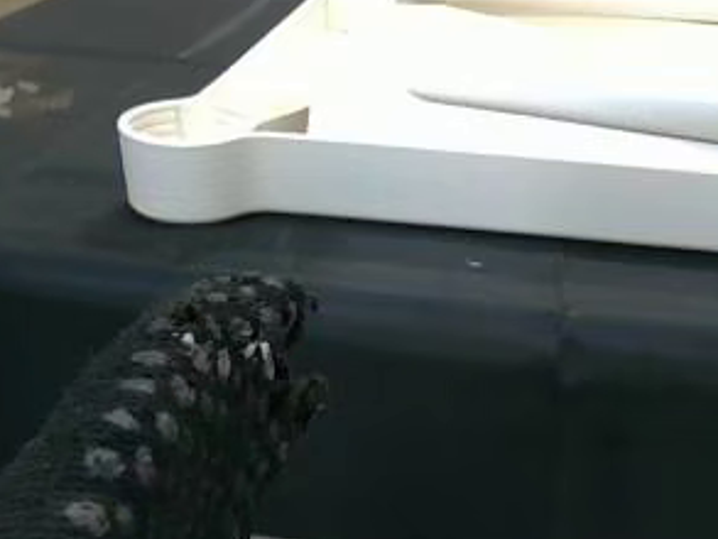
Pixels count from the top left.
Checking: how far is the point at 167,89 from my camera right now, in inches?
21.4 in
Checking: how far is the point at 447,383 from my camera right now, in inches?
12.4 in
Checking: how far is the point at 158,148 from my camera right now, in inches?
14.1 in
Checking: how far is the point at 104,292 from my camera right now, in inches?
13.3 in
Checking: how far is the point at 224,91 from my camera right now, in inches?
16.7 in
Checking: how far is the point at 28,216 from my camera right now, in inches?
15.1 in
